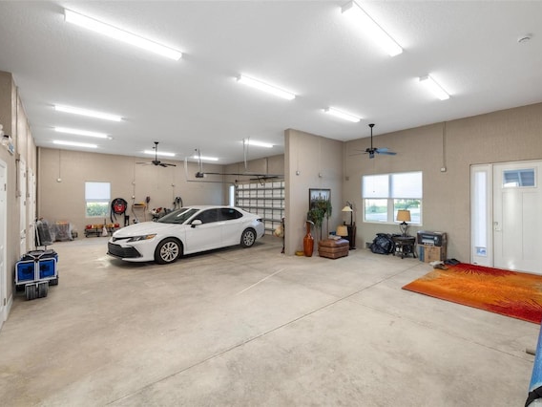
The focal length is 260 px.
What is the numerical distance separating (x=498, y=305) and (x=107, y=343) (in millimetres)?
4865

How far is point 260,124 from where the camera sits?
257 inches

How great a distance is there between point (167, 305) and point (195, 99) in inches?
142

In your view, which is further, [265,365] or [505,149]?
[505,149]

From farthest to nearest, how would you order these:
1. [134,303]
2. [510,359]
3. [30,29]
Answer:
[134,303], [30,29], [510,359]

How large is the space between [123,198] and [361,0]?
35.7 ft

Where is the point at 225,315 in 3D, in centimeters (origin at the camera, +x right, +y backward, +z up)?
(-56, -326, -140)

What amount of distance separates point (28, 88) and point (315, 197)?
623cm

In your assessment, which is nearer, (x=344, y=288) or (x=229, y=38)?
(x=229, y=38)

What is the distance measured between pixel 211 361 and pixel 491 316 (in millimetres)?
3411

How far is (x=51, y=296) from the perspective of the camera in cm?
397

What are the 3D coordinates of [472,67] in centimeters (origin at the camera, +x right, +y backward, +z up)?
(289, -360, 194)

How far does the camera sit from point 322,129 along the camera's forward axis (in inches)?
273

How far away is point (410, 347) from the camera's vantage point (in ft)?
8.23

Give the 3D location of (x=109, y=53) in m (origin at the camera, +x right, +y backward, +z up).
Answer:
(-2.05, -3.39, 1.91)

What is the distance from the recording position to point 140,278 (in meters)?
4.85

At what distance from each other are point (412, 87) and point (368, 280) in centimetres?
342

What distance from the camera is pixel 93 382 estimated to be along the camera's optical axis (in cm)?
210

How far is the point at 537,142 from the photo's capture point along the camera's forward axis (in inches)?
192

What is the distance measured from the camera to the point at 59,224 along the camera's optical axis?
29.9ft

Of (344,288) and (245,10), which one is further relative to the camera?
(344,288)

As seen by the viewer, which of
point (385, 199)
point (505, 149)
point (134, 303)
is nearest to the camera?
point (134, 303)

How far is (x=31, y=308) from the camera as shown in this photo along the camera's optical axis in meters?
3.55
